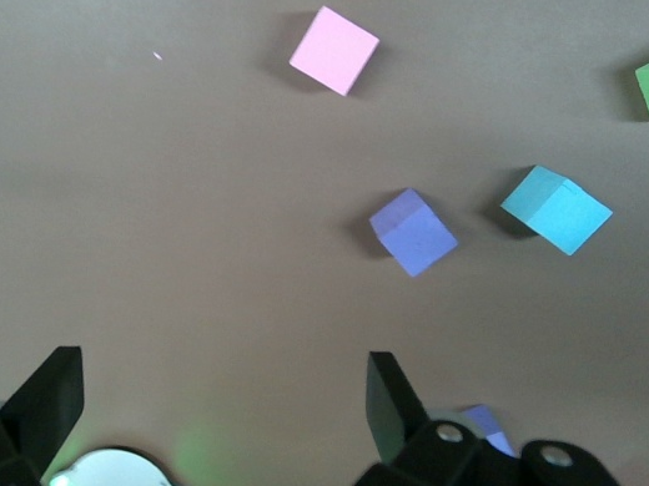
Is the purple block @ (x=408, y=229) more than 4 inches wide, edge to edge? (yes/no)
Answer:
No.
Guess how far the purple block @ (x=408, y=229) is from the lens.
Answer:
19.3 inches.
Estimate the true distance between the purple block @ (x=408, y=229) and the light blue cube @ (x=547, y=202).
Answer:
5.4 inches.
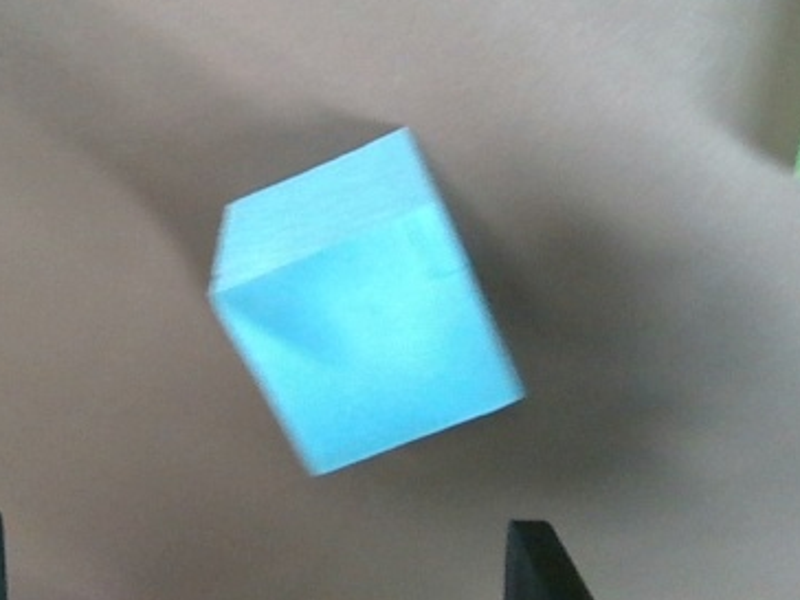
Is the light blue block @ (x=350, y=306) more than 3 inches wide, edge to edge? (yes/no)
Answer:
No.
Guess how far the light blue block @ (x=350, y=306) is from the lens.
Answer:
8.1 inches.
